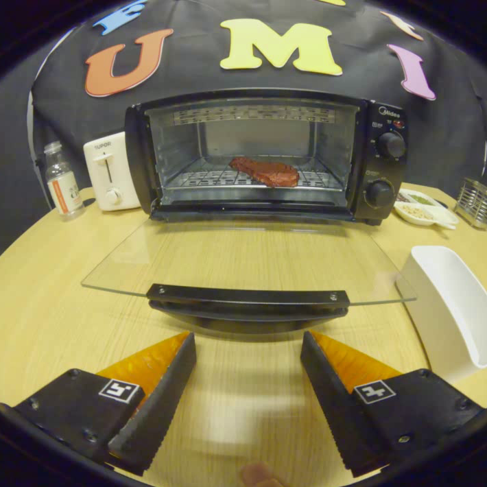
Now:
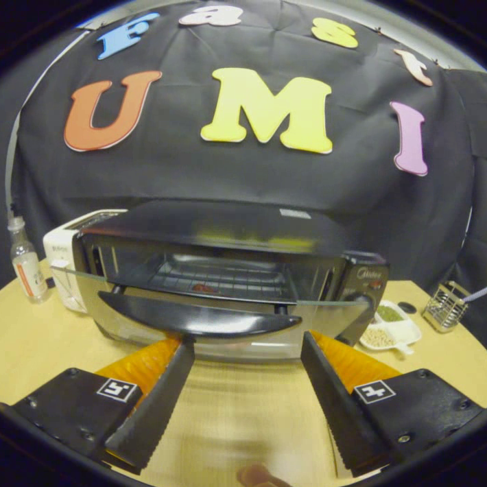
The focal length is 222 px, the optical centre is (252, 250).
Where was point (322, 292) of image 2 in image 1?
[354, 135]
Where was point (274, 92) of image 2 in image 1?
[280, 33]
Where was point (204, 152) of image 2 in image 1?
[225, 78]
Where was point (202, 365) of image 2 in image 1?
[249, 225]
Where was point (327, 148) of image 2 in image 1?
[338, 71]
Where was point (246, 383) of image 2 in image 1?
[298, 236]
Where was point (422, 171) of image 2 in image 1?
[430, 96]
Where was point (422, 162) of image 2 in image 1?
[428, 90]
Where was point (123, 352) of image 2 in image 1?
[165, 227]
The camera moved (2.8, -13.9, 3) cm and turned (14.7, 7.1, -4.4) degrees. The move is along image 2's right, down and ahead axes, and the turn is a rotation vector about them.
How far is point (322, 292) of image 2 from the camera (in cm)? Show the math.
In image 1: (354, 135)
Lens distortion: too large to triangulate
Depth ≈ 22.2 cm
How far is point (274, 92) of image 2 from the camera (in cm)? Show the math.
In image 1: (280, 33)
Lens distortion: too large to triangulate
Depth ≈ 43.6 cm
